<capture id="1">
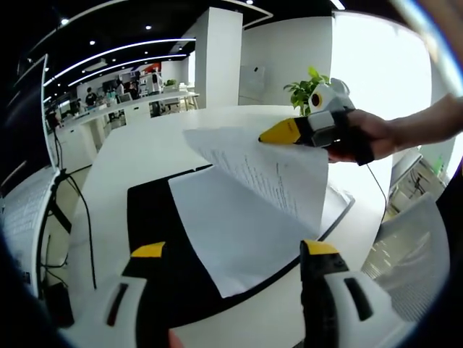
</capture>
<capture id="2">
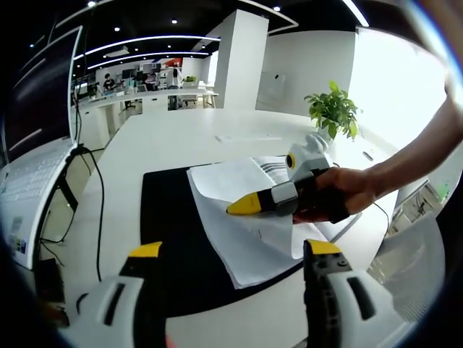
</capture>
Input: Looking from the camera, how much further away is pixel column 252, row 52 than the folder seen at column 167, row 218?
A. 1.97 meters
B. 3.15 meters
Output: A
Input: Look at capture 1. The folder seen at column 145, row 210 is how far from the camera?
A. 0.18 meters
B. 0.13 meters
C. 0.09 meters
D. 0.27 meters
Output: D
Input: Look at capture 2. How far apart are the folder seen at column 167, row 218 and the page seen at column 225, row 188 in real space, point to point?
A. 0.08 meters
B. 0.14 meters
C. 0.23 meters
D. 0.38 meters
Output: B
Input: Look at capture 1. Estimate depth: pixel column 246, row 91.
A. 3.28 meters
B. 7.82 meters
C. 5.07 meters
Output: A
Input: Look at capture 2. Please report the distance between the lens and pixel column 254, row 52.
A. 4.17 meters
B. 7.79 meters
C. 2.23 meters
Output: C
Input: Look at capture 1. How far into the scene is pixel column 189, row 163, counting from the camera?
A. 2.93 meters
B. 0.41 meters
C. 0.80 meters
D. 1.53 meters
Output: B
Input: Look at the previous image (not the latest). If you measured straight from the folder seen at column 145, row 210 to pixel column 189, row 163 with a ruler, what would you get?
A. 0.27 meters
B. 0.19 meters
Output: B
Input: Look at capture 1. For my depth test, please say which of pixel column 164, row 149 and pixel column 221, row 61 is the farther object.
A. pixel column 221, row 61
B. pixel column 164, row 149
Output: A
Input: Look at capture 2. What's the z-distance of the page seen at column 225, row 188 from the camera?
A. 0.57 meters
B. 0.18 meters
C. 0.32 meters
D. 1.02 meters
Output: C
